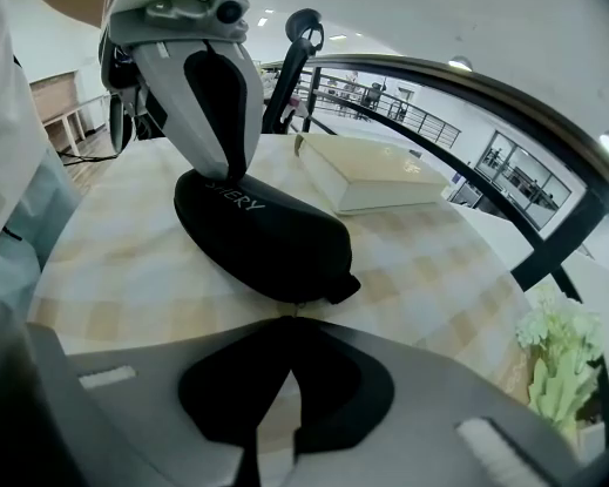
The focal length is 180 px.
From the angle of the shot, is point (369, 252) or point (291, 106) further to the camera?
point (291, 106)

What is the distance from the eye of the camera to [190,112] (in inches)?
2.89

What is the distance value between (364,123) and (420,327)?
5.093 metres

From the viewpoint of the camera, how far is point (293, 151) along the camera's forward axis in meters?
0.286

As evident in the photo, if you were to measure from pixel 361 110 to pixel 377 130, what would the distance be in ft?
14.407

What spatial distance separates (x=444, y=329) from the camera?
12.6cm

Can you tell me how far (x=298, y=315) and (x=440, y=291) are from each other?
14.3 centimetres

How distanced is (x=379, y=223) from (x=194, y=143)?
194 mm

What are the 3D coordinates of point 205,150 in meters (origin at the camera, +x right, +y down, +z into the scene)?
(-0.057, -0.053, 0.086)

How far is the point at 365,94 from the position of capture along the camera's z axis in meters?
3.463

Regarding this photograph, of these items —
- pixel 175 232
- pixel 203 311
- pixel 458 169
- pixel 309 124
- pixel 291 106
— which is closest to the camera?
pixel 203 311

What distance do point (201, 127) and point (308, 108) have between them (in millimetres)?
1288

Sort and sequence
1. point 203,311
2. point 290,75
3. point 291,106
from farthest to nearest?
point 291,106
point 290,75
point 203,311

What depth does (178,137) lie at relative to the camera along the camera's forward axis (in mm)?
82

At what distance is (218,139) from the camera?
0.090 metres

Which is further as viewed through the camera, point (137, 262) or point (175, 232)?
point (175, 232)

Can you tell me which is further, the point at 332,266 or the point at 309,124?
the point at 309,124

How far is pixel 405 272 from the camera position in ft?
0.523

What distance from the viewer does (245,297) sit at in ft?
0.390

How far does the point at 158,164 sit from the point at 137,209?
104mm

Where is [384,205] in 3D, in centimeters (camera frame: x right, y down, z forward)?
(10.5, -4.8, 21.8)

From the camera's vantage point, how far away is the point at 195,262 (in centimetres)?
12.6

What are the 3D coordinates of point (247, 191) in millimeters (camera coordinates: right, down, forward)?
(-36, -32, 105)
